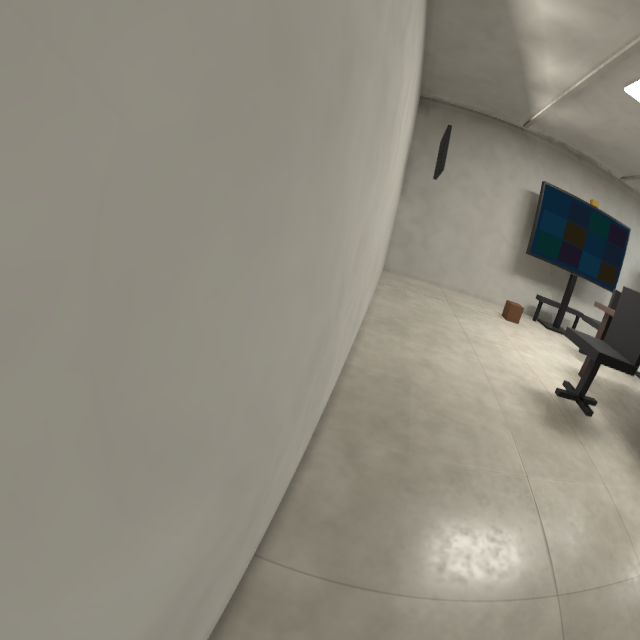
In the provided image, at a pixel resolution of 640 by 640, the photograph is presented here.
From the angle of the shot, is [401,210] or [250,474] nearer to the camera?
[250,474]

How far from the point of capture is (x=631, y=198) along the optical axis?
2.92 meters

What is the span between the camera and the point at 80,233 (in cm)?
8.1

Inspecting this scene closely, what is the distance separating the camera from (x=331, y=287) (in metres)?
0.62

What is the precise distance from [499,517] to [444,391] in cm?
86.2

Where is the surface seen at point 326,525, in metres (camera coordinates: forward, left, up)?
(0.731, -0.019, -0.610)

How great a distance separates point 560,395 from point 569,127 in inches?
155.17

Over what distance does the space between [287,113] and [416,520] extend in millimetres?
1059

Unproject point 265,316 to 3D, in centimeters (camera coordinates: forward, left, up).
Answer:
(29.8, 5.6, 0.4)

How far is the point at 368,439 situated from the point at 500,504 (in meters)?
0.62

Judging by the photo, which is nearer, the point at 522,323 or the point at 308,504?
the point at 308,504

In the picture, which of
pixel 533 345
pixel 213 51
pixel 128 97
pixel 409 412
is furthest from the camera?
pixel 533 345

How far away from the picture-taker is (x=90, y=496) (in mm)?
102

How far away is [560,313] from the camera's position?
3692 mm

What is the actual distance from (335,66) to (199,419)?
15.36 inches

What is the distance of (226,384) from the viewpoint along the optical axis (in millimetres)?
247

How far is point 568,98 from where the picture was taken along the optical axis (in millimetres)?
1867

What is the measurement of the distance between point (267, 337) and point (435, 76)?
4508 mm

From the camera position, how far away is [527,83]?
6.857ft

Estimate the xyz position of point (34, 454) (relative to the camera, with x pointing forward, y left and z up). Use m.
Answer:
(0.070, 0.116, -0.055)

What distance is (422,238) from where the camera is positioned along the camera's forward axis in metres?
4.45

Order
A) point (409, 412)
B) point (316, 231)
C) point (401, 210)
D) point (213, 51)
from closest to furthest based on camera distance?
point (213, 51) → point (316, 231) → point (409, 412) → point (401, 210)
